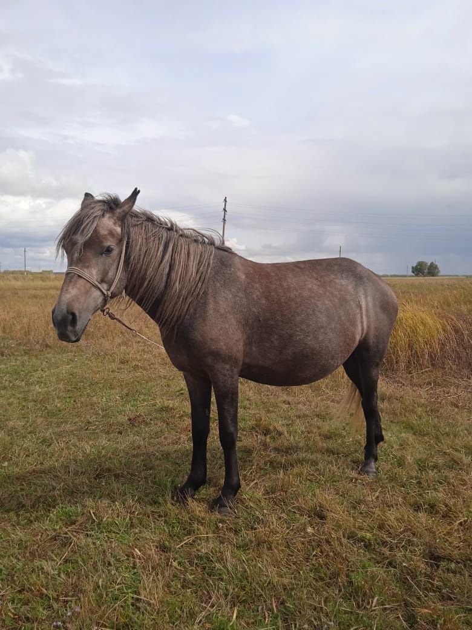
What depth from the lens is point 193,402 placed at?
3482 mm

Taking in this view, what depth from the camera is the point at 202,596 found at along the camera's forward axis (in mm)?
2289

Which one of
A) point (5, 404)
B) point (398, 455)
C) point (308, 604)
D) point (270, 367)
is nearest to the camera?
point (308, 604)

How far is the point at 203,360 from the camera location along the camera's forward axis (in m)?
3.07

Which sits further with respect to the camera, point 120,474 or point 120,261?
point 120,474

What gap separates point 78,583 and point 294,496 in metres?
1.75

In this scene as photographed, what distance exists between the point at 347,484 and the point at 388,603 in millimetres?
1316

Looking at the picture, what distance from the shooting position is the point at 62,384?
6.52 metres

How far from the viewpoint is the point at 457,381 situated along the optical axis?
21.5ft

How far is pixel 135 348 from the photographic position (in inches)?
351

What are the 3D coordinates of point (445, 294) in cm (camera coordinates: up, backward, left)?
(60, -1135, -622)

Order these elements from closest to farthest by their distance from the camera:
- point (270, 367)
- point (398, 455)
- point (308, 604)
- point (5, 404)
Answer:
point (308, 604) → point (270, 367) → point (398, 455) → point (5, 404)

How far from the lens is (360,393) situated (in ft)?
14.0

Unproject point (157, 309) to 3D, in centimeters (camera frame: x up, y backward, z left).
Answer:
(5, -317, 65)

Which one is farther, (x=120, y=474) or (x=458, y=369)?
(x=458, y=369)

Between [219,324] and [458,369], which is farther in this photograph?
[458,369]

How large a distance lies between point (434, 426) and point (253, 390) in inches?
108

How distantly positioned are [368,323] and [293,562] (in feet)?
7.39

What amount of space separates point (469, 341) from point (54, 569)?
24.9 feet

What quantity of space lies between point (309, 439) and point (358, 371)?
106cm

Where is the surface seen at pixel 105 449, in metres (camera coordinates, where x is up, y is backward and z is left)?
(-1.49, -4.24, 1.44)

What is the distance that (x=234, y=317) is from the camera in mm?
3164

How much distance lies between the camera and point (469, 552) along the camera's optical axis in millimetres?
2602
